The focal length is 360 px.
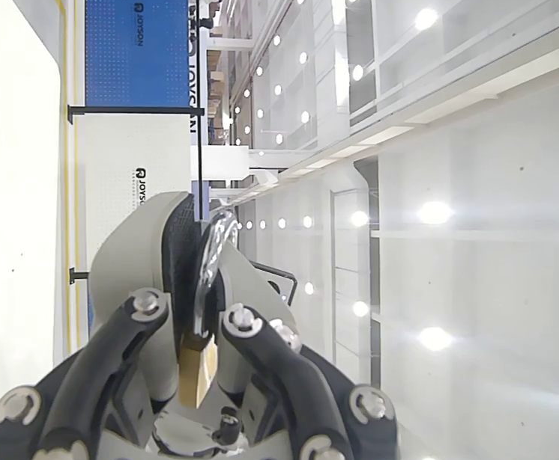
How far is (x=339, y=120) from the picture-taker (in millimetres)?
7521

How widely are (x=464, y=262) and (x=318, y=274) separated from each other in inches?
140.17

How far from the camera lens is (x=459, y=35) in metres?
5.385

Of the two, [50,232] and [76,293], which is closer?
[50,232]

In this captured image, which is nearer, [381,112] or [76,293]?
[76,293]

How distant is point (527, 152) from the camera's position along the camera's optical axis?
5128 millimetres

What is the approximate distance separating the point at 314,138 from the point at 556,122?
4.359 meters

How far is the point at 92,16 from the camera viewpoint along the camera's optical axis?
2770mm

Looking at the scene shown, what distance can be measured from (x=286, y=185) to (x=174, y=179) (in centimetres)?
661.3

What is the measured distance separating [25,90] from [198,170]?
281.5 cm

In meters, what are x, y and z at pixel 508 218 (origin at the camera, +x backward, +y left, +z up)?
(-5.402, -3.053, 0.150)

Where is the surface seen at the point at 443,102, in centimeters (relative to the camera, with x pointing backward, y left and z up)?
(-518.7, -215.7, 169.9)

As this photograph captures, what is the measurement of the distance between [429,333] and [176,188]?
540.6cm

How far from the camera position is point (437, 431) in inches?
264.18

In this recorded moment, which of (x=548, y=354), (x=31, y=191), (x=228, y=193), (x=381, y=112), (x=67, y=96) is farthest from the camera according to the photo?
(x=228, y=193)

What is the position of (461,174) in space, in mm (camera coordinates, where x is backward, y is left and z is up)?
(-5902, -2677, 827)

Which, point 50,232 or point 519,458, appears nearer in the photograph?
point 50,232

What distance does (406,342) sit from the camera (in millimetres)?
7104

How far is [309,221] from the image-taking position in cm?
912.6

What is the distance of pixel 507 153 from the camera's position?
17.483ft

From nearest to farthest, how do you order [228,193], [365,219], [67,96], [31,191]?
[31,191] → [67,96] → [365,219] → [228,193]

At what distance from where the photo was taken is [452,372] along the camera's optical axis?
20.834 feet

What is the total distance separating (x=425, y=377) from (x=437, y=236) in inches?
99.95
